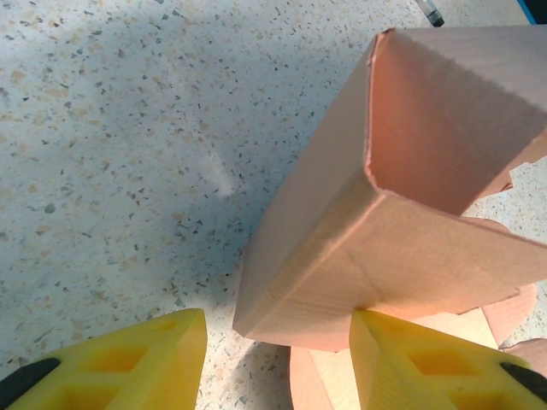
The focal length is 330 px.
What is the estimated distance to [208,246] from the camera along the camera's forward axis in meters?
0.141

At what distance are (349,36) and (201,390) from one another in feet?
0.755

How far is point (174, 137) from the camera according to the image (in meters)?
0.145

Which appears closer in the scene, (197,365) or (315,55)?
(197,365)

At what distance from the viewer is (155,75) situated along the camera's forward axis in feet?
0.483

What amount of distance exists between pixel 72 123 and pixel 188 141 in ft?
0.147

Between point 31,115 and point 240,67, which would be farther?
point 240,67

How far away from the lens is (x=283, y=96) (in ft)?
0.605

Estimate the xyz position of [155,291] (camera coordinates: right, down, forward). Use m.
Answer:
(-0.045, 0.033, 0.126)

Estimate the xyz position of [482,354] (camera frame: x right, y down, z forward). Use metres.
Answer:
(0.041, 0.030, 0.065)

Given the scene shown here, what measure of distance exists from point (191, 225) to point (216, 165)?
0.031m

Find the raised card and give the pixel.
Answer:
(410, 128)

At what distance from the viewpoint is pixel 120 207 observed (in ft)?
0.416

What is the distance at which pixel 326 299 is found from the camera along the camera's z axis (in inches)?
3.52

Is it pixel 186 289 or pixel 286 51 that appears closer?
pixel 186 289

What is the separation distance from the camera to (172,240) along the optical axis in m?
0.134

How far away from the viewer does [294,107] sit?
187mm

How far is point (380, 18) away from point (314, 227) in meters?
0.253
